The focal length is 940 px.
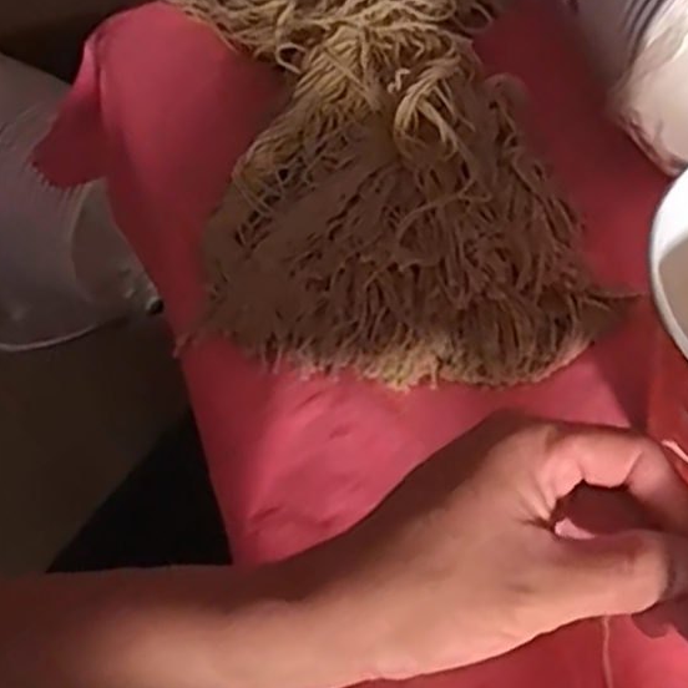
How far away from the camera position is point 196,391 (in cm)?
50.6

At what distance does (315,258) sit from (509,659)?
226 mm

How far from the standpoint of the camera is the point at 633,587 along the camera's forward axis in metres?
0.299

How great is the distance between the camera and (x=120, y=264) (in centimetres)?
84.4

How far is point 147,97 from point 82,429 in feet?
1.073

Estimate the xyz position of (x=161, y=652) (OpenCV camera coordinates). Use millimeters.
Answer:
(-63, 109, 350)

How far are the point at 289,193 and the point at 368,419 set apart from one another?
141 mm

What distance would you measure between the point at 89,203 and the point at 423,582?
56.9 cm

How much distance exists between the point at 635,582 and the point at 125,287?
646mm

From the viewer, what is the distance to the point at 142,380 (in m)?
0.837

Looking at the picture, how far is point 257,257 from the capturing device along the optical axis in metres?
0.524

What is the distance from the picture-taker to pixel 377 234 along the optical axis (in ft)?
1.631

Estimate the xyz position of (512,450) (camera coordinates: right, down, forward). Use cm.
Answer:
(5.7, 3.5, 31.2)

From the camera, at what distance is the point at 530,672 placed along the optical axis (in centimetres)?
39.5

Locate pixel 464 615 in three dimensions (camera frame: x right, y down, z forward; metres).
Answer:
(0.039, 0.086, 0.302)

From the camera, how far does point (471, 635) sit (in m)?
0.305

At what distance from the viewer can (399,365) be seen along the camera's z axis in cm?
48.7
